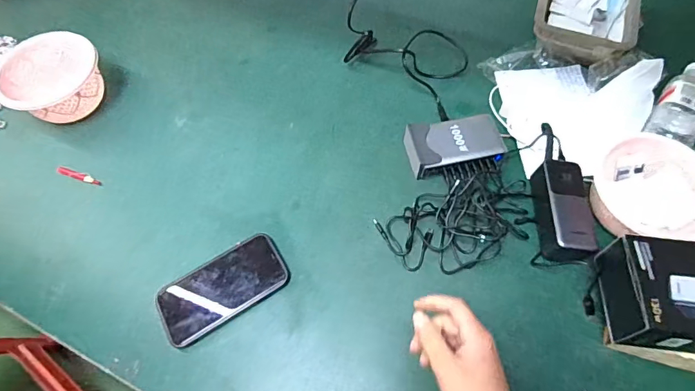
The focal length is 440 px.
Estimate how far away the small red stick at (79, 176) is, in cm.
66.5
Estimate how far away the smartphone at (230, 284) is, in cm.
56.3
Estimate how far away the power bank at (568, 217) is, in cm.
58.7
